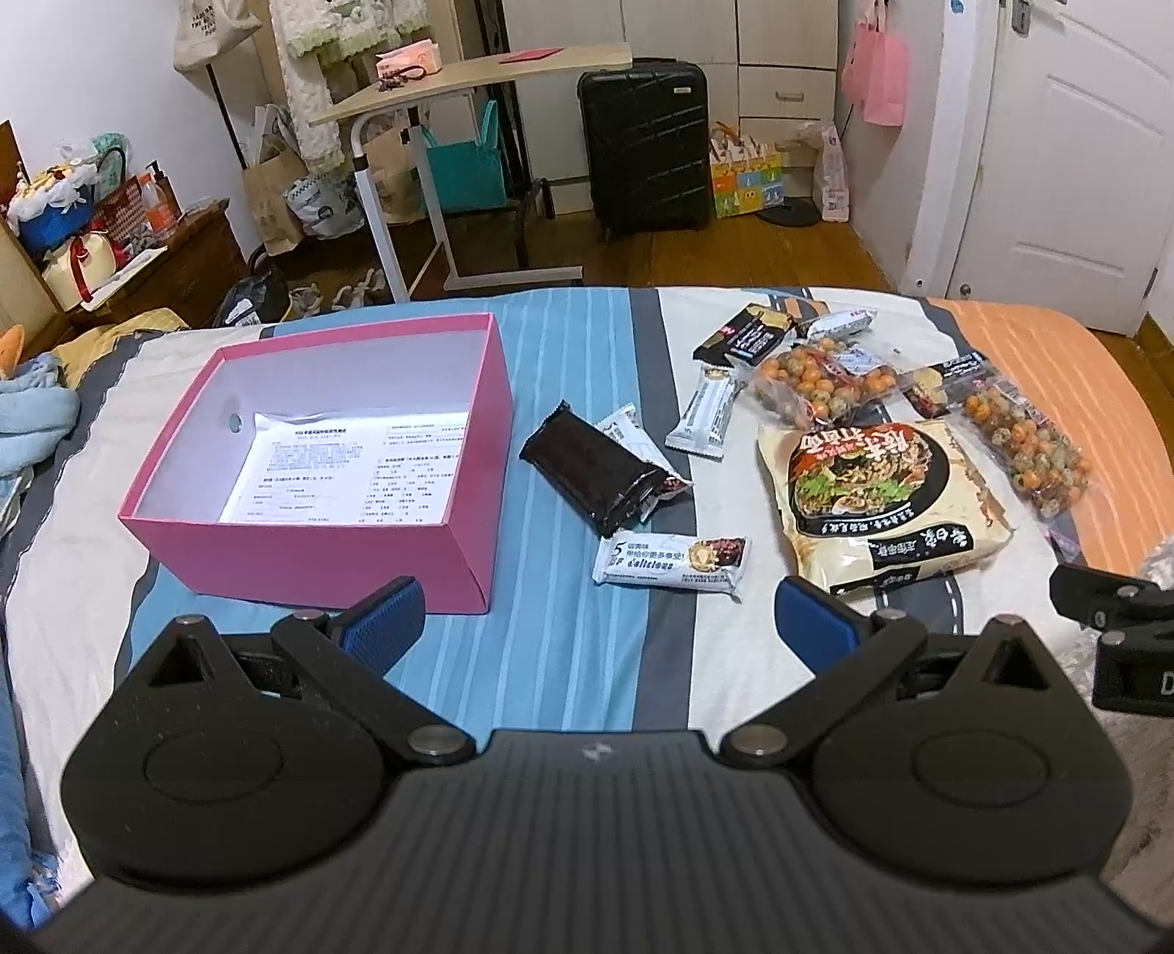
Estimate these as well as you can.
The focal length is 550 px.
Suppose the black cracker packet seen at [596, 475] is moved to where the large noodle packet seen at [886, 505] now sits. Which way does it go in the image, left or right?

right

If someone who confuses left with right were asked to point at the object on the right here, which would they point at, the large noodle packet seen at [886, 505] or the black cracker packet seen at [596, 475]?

the black cracker packet

